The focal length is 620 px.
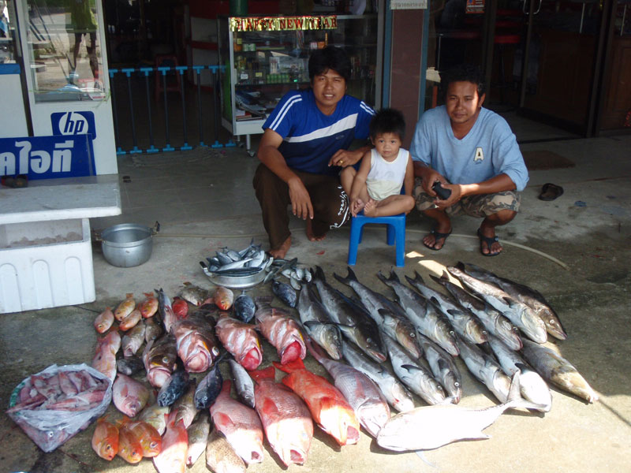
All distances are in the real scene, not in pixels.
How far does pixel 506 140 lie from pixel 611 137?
420cm

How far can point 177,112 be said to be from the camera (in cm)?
955

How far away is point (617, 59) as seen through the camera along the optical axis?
7.57 m

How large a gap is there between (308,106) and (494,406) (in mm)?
2545

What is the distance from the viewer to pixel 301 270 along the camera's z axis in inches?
157

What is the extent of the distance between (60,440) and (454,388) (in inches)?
69.8

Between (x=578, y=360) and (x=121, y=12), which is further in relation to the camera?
(x=121, y=12)

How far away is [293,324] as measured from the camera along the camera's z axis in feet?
10.7

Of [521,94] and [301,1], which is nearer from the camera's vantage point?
[301,1]

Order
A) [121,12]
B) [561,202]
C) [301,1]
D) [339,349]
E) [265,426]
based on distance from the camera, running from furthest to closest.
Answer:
[121,12] → [301,1] → [561,202] → [339,349] → [265,426]

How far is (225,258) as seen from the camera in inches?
158

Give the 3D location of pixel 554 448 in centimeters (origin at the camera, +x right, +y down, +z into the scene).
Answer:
(103, 92, 267)

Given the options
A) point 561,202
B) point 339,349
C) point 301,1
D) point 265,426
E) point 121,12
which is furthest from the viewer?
point 121,12

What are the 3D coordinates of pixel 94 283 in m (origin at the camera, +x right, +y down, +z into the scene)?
(-1.38, 0.29, 3.85)

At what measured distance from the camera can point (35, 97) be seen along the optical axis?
5852 mm

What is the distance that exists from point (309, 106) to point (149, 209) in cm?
181

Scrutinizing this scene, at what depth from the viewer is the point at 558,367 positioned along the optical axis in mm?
3035

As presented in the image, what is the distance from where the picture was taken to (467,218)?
206 inches

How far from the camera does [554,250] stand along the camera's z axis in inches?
181

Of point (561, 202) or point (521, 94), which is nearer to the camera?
point (561, 202)

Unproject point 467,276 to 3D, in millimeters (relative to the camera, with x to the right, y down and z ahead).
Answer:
(976, 256, 3973)

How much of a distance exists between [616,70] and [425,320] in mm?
5838

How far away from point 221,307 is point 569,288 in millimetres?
2240
